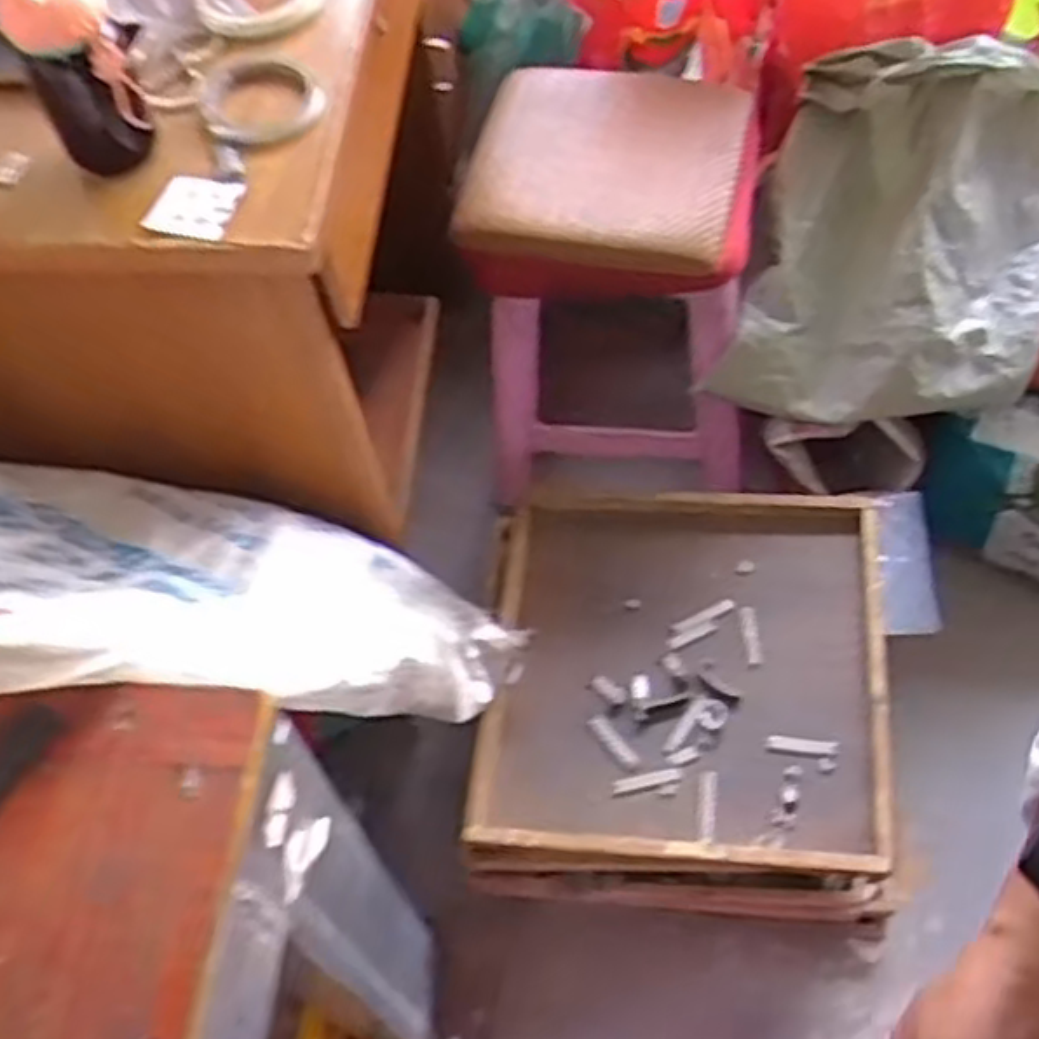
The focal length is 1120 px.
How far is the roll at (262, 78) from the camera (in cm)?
86.3
